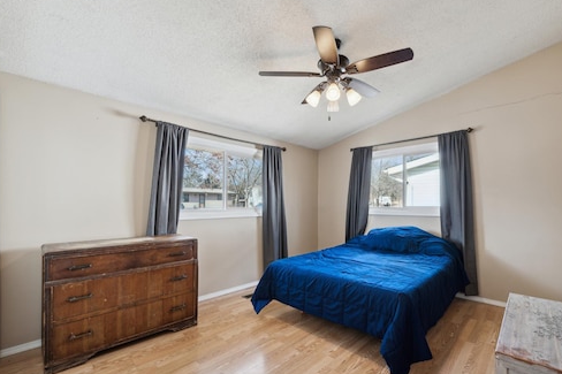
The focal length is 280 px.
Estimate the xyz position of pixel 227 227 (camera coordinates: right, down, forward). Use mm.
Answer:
(-681, 554, 3681)

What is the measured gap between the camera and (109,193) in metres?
2.80

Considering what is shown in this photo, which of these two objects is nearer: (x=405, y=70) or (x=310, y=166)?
(x=405, y=70)

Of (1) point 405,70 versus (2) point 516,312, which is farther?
(1) point 405,70

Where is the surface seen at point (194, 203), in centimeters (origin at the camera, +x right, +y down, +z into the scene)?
(-104, 22, 347)

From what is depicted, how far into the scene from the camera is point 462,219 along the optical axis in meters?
3.13

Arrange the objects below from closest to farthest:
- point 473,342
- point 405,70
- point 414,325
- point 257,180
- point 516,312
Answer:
point 516,312, point 414,325, point 473,342, point 405,70, point 257,180

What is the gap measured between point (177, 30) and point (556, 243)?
13.1ft

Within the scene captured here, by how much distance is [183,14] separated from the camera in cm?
199

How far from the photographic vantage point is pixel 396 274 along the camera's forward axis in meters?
2.34

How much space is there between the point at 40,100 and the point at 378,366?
3.44m

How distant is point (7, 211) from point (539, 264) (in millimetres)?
4969

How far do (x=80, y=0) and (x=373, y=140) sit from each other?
354cm

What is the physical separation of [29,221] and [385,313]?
115 inches

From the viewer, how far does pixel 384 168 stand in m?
4.19

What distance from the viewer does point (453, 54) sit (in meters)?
2.68

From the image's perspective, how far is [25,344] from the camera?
2331 millimetres

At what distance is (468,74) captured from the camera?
310 cm

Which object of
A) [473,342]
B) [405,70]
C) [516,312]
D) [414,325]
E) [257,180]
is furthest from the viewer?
[257,180]

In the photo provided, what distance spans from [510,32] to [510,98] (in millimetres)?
819

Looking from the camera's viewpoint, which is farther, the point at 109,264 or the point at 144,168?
the point at 144,168

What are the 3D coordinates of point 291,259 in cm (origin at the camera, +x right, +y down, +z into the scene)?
(14, 81, 296)

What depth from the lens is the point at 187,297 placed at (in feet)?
8.66
